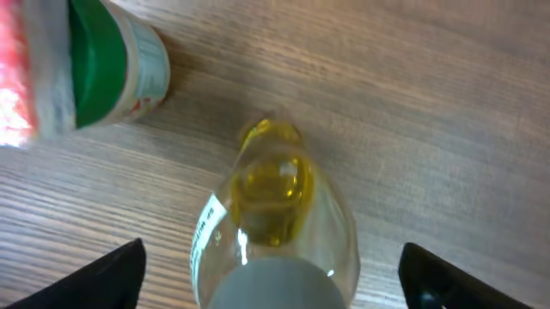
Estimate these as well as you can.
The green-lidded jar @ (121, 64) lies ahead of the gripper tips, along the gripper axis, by 2.0 in.
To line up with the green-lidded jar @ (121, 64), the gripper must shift left.
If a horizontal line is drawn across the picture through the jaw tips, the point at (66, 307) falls below it.
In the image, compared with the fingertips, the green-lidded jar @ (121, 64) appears higher.
